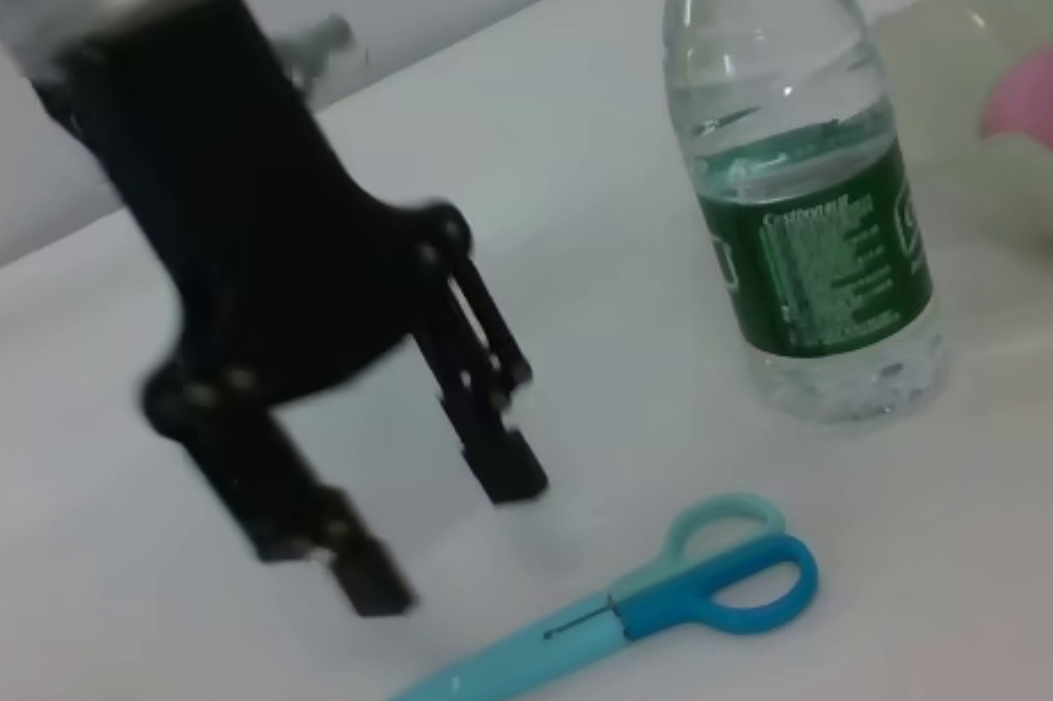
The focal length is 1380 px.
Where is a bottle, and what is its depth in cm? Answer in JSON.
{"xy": [777, 83], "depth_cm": 37.3}
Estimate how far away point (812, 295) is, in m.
0.398
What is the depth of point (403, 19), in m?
0.916
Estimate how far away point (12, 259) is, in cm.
86.6
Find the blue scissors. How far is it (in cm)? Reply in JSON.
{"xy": [670, 592], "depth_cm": 37.6}
